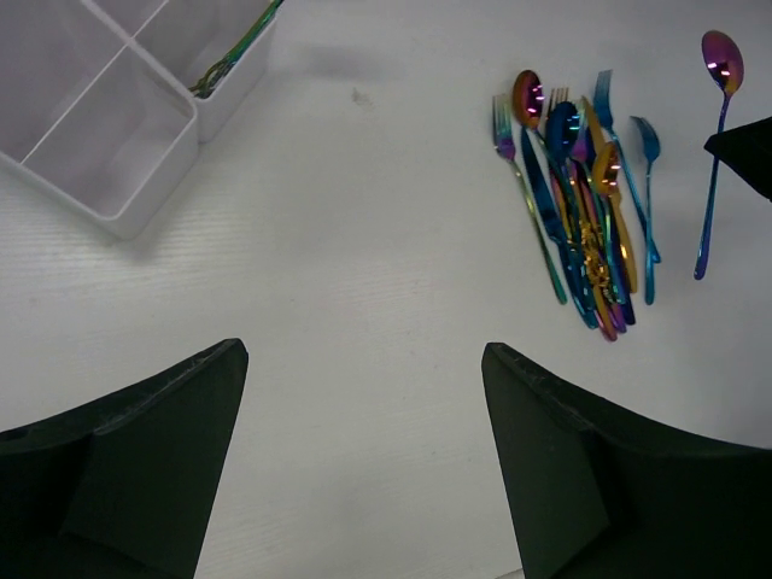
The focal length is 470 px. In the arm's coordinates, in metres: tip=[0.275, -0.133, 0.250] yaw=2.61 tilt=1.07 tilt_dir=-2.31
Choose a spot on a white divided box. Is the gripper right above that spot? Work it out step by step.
White divided box: pixel (103, 126)
Going straight down, the gripper lands at: (267, 360)
Offset right in the image ~ -0.116 m
Offset up in the image ~ 0.144 m
Image right, in the arm's axes = (cos(yaw), sin(yaw)) = (cos(2.61), sin(2.61)) = (-0.862, 0.507)
Image up, in the arm's axes = (-sin(yaw), cos(yaw)) = (-0.507, -0.862)
Move = offset right * image right + offset up * image up = -0.116 * (-0.862, 0.507) + 0.144 * (-0.507, -0.862) = (0.027, -0.183) m
Target = tip + move = (0.275, -0.133) + (0.027, -0.183) = (0.302, -0.316) m
Length of the move = sqrt(0.027**2 + (-0.183)**2) = 0.185 m
Lined up (within 0.02 m)? 0.185 >= 0.02, so no
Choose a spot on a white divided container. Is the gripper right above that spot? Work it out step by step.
White divided container: pixel (186, 35)
Going straight down, the gripper lands at: (267, 360)
Offset right in the image ~ -0.073 m
Offset up in the image ~ 0.221 m
Image right, in the arm's axes = (cos(yaw), sin(yaw)) = (cos(2.61), sin(2.61)) = (-0.862, 0.507)
Image up, in the arm's axes = (-sin(yaw), cos(yaw)) = (-0.507, -0.862)
Move = offset right * image right + offset up * image up = -0.073 * (-0.862, 0.507) + 0.221 * (-0.507, -0.862) = (-0.049, -0.228) m
Target = tip + move = (0.275, -0.133) + (-0.049, -0.228) = (0.226, -0.361) m
Length of the move = sqrt((-0.049)**2 + (-0.228)**2) = 0.233 m
Lined up (within 0.02 m)? 0.233 >= 0.02, so no
